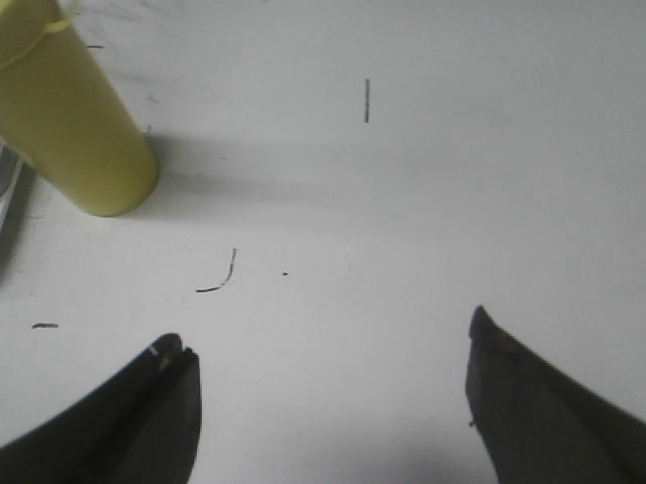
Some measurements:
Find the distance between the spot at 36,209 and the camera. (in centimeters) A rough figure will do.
It's about 33 centimeters away.
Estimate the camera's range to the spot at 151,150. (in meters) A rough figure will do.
0.34 meters.
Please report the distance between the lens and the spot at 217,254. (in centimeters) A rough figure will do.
32 centimeters, roughly.
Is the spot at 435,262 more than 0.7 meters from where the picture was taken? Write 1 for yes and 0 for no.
0
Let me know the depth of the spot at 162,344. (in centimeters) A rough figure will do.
Looks like 10 centimeters.
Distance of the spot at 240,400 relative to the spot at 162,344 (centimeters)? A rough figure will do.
Around 20 centimeters.
